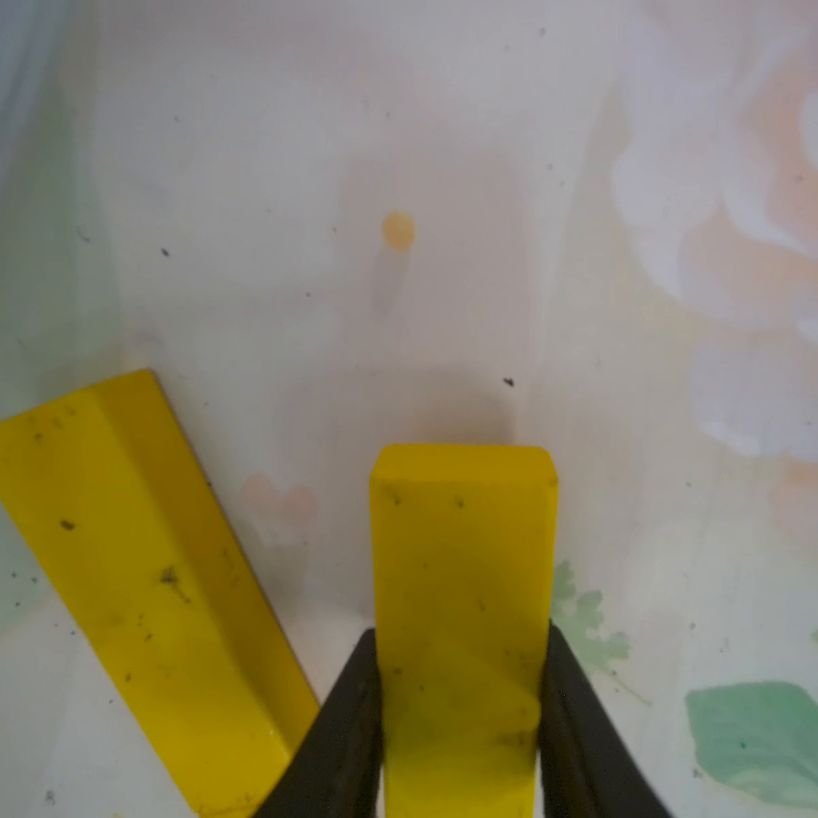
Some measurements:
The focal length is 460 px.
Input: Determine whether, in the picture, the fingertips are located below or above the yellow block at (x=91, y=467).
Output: Below.
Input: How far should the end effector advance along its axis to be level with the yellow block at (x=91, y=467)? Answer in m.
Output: ~0.007 meters.
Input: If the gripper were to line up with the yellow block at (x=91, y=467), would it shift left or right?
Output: Left.
